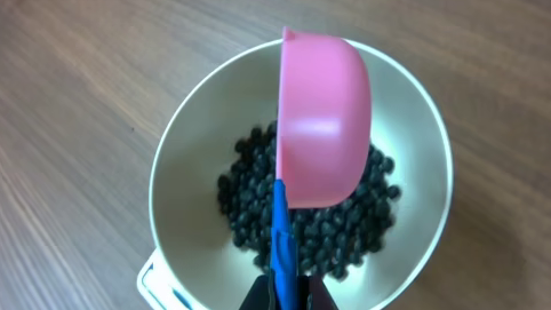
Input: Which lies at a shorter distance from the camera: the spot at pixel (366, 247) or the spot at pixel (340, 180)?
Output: I'd say the spot at pixel (340, 180).
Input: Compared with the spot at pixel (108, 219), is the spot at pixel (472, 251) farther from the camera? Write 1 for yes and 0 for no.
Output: 0
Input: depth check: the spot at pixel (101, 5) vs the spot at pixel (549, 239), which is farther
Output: The spot at pixel (101, 5) is further.
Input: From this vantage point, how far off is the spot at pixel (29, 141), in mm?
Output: It's 426 millimeters away.
